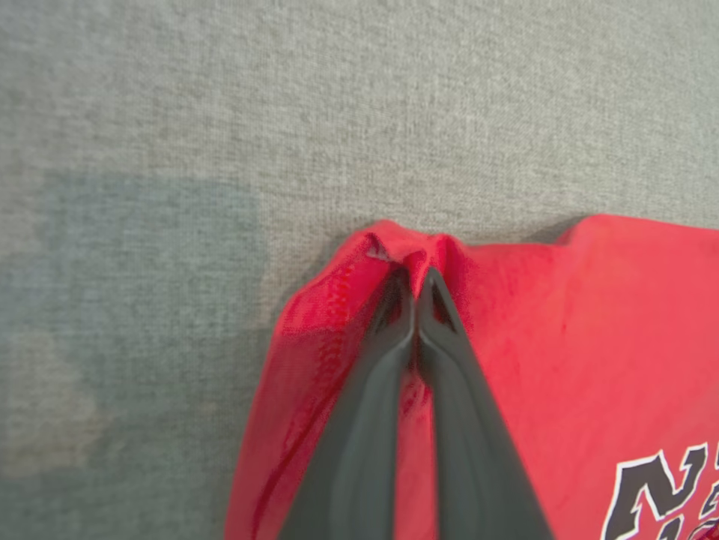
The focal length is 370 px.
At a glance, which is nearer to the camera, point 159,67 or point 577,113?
point 159,67

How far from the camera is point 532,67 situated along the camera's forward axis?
0.110 meters

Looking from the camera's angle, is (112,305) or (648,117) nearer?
(112,305)

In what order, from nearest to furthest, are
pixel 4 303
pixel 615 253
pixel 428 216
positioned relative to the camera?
pixel 4 303 → pixel 428 216 → pixel 615 253

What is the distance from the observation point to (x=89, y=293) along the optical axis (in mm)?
77

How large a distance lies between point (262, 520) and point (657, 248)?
16.9 cm

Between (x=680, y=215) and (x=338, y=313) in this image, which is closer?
(x=338, y=313)

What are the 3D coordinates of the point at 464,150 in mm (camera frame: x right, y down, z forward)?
(31, -35, 103)

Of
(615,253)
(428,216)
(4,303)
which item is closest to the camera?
(4,303)

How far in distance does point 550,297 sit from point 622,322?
0.045 m

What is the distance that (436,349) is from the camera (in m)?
0.074

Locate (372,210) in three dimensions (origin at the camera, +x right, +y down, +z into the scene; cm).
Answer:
(0.3, -1.5, 9.5)

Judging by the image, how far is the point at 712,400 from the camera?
16.7cm

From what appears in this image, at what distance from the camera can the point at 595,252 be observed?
0.408ft

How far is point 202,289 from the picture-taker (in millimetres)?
84

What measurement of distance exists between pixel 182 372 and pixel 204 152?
1.89 inches

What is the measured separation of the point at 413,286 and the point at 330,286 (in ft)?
0.067

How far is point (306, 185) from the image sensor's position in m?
0.089

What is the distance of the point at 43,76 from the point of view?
72mm

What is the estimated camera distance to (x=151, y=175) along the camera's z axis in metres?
0.079

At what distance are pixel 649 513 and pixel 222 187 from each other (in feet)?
0.755

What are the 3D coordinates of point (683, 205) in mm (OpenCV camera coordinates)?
(144, -29, 145)

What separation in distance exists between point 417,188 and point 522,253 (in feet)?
0.138
